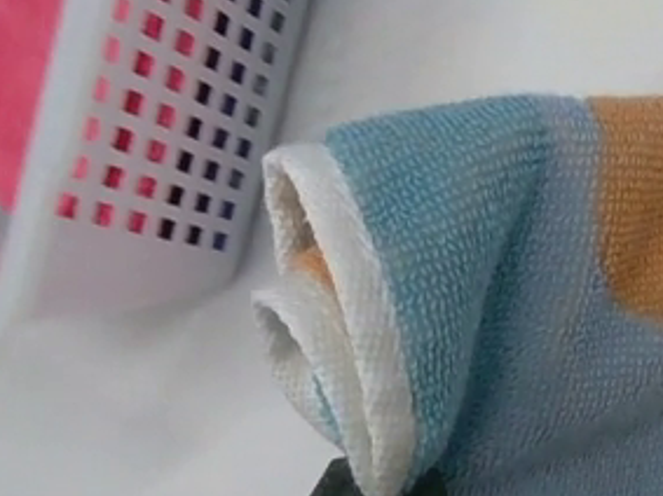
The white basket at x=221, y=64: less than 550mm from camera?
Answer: yes
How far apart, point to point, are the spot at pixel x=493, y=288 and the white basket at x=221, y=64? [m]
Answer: roughly 0.185m
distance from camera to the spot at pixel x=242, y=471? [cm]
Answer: roughly 31.1cm
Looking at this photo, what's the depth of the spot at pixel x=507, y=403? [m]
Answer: roughly 0.125m
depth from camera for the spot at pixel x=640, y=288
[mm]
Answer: roughly 128mm
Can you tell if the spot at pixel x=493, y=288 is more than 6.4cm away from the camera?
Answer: yes
